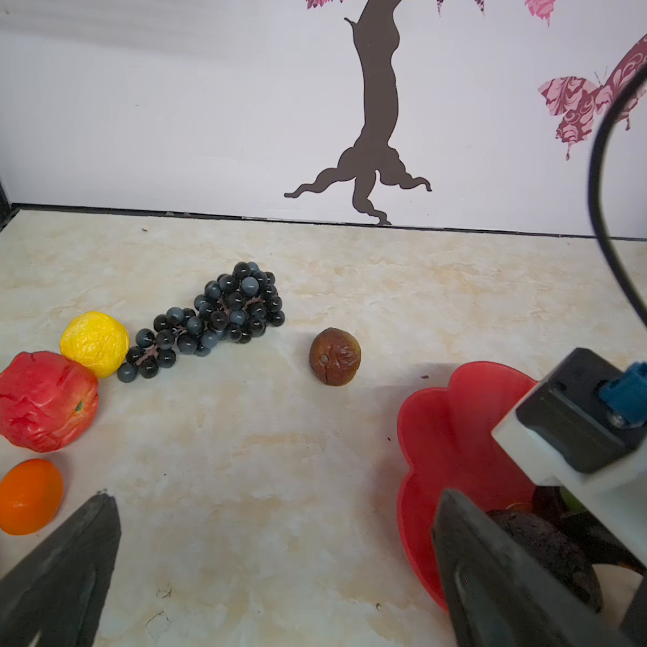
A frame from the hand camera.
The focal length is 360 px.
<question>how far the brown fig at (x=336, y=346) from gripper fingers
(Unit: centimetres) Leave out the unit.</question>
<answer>25</answer>
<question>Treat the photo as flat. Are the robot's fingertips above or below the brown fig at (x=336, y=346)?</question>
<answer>Below.</answer>
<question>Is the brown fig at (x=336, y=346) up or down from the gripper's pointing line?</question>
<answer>down</answer>
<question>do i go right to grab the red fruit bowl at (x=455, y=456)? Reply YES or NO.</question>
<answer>YES.</answer>
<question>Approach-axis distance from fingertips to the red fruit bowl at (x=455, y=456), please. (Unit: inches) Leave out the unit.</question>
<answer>6</answer>
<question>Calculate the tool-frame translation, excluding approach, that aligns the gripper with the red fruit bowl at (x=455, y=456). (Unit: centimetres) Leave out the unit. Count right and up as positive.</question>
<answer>(16, -16)</answer>
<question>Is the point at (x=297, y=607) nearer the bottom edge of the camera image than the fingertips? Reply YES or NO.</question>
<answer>YES.</answer>
